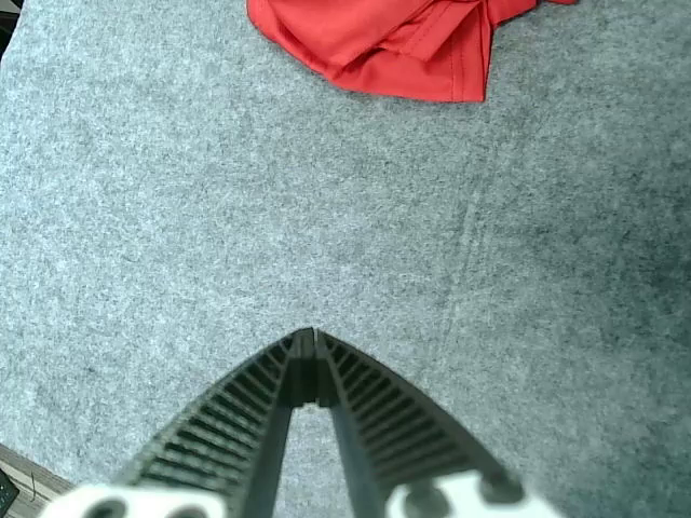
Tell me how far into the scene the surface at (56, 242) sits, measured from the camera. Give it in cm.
Roughly 35.2 centimeters
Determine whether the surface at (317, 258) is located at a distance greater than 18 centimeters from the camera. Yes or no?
Yes
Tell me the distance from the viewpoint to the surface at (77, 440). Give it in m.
Roughly 0.331 meters
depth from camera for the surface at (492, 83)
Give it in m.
Roughly 0.273 meters
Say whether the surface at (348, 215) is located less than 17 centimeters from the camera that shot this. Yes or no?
No
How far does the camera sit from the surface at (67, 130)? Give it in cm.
Roughly 35.9 centimeters
